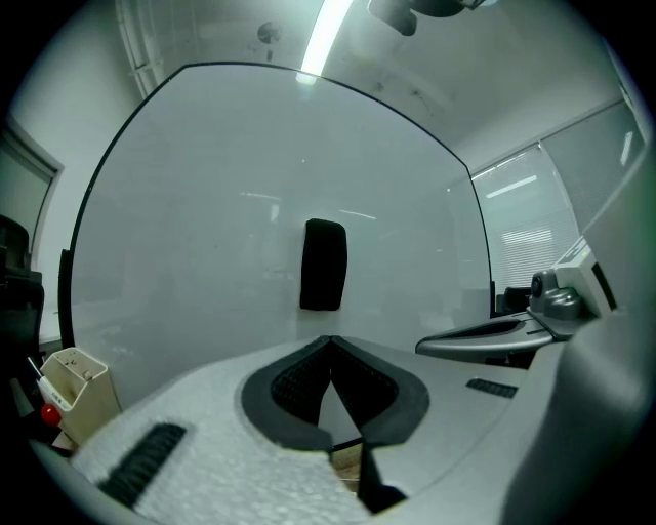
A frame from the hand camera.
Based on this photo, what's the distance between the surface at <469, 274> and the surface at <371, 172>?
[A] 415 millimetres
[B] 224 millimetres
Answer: A
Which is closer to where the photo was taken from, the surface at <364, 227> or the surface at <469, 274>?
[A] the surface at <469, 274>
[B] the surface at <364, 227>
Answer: B
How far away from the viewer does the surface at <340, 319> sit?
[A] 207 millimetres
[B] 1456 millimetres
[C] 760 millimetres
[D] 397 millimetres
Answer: A
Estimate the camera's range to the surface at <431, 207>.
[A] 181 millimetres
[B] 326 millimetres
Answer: B
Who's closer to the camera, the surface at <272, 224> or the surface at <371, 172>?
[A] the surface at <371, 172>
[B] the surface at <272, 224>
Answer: B
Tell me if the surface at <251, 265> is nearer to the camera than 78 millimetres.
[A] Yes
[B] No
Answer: B
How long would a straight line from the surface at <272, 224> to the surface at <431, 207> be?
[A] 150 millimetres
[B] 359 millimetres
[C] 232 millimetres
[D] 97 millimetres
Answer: B
